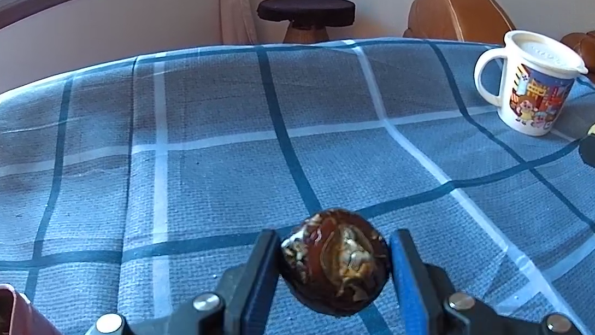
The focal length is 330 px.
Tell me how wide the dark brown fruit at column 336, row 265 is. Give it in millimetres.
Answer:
Roughly 37 millimetres.
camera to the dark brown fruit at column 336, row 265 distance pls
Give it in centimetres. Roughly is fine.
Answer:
Somewhere near 10 centimetres.
